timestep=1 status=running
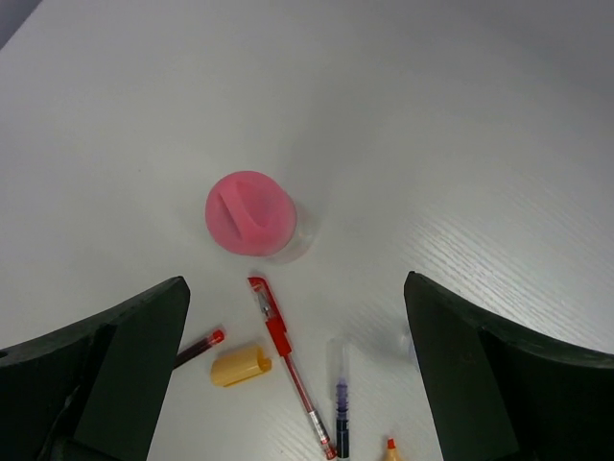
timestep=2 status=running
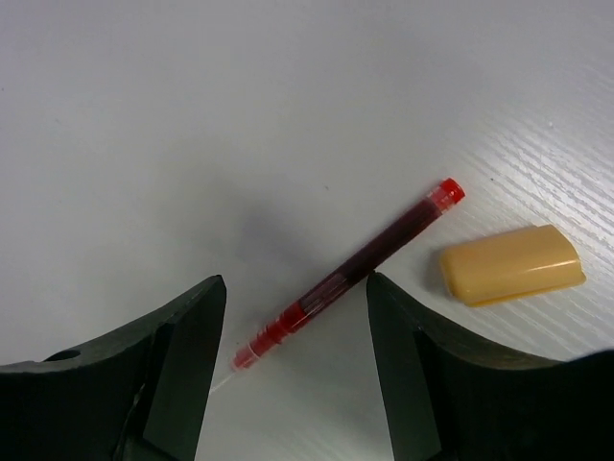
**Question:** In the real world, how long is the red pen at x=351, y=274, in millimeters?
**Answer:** 115mm

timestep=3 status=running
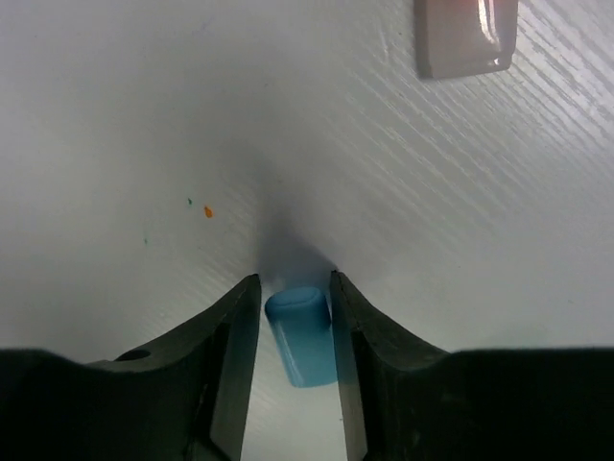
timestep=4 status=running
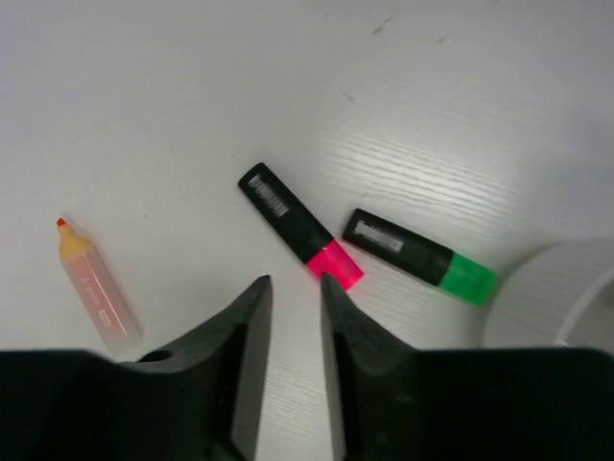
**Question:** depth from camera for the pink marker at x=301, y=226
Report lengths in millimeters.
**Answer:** 252mm

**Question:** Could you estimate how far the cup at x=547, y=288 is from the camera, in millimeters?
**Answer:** 198mm

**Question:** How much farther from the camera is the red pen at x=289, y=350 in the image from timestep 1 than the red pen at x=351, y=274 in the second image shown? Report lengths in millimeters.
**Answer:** 143mm

